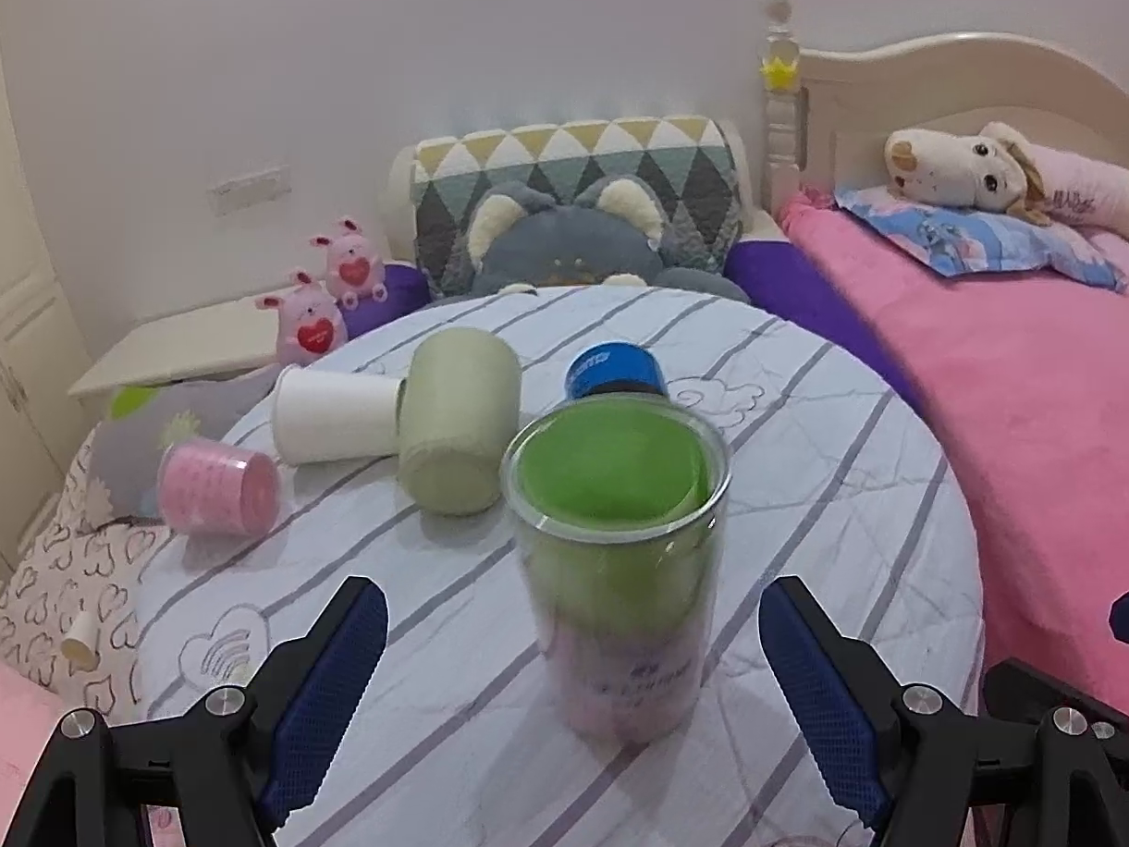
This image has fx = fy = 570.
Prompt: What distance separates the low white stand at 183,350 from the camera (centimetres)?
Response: about 118.3cm

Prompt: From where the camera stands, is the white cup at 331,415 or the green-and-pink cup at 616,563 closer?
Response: the green-and-pink cup

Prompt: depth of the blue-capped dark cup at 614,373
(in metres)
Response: about 0.327m

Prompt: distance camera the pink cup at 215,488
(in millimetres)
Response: about 299mm

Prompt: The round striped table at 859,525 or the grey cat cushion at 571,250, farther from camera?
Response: the grey cat cushion

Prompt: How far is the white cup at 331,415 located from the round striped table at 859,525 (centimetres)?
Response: about 32.7cm

